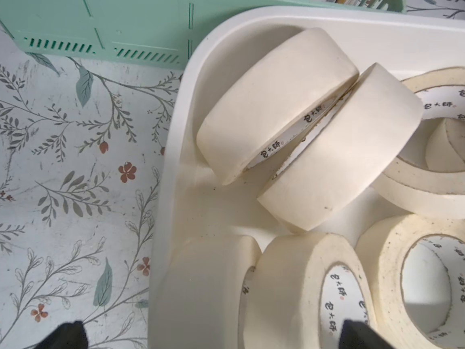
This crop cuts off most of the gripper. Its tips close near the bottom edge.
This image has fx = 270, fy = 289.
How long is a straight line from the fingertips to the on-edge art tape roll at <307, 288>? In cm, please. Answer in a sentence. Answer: The fingertips are 7.3 cm from the on-edge art tape roll at <307, 288>.
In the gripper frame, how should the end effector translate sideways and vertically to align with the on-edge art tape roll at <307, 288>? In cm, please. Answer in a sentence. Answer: The sideways and vertical offset from the gripper's axis to the on-edge art tape roll at <307, 288> is 5.3 cm to the right and 2.6 cm down.
